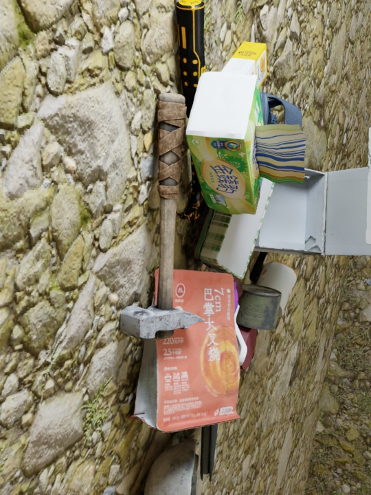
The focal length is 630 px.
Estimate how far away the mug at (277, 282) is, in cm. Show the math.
Opposite edges: (296, 275), (280, 314)
Actual size ≈ 9.5 cm
Size in the image = √((296 − 280)² + (314 − 275)²) = 42 px
Depth = focal length × actual size / size in the image = 630 × 9.5 / 42 = 142.5 cm
